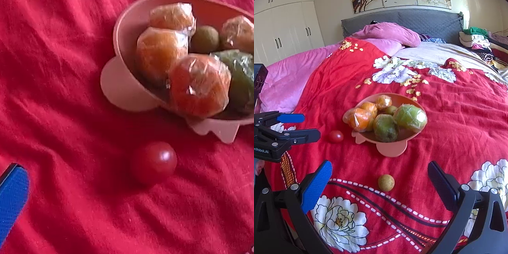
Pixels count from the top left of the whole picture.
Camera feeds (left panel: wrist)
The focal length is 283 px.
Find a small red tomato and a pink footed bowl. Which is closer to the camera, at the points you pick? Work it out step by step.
Small red tomato: at (154, 159), depth ≈ 16.2 cm
Pink footed bowl: at (127, 27), depth ≈ 22.7 cm
Comparison: 16.2 < 22.7
Answer: small red tomato
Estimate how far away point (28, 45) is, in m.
0.20
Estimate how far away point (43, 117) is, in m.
0.18
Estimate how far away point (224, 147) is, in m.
0.19
